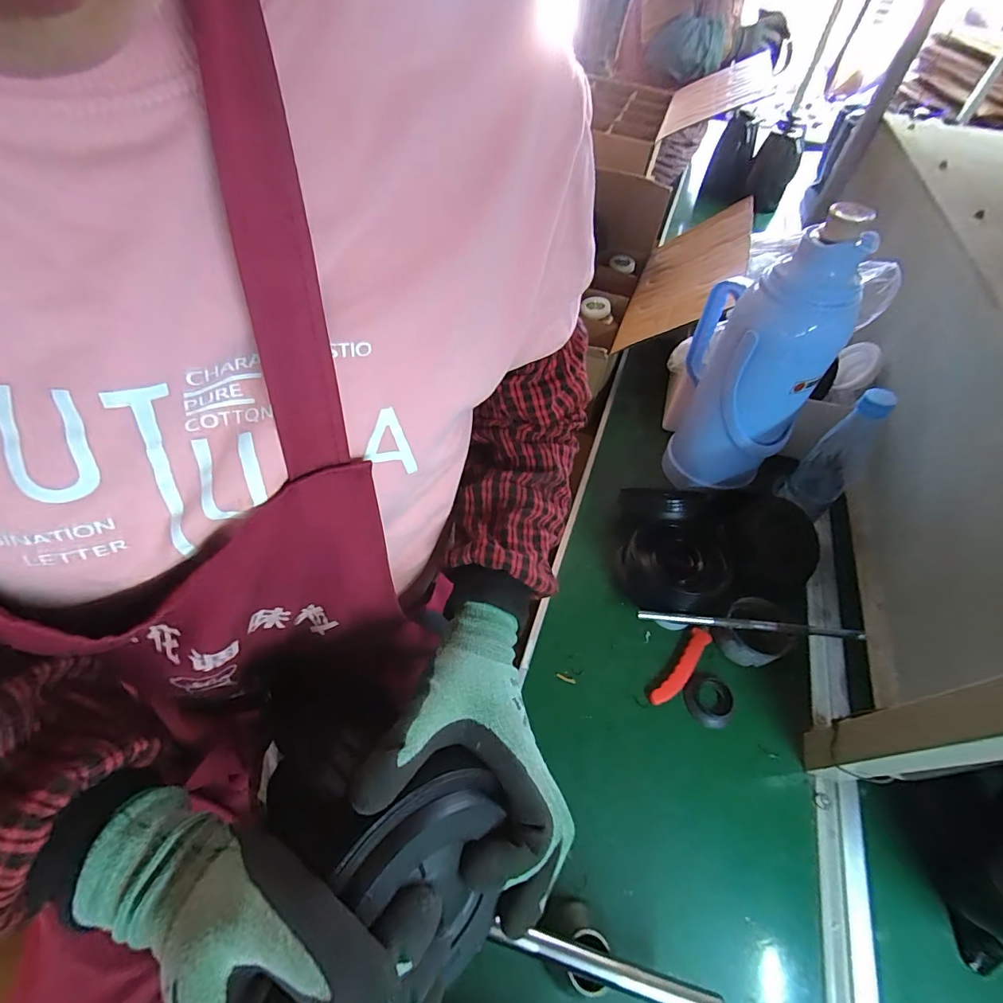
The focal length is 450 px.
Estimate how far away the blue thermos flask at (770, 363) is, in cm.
59.1
